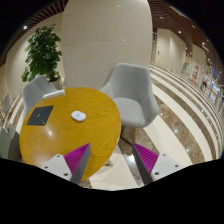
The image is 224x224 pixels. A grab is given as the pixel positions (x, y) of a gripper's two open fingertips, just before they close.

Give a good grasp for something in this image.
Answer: [[76, 123], [85, 113]]

